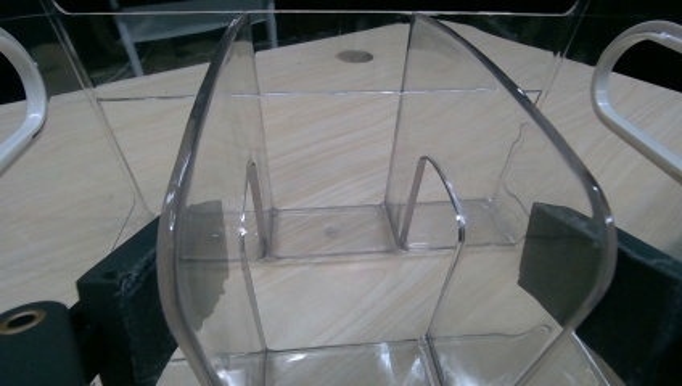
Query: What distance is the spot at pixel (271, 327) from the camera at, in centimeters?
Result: 17.7 cm
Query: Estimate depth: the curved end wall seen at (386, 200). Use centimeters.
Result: 24.9 cm
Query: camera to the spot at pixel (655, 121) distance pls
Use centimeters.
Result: 35.0 cm
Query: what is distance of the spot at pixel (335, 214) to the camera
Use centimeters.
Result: 24.0 cm
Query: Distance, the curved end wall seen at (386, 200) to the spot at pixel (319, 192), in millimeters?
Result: 49 mm
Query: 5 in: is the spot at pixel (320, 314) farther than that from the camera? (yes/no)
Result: yes
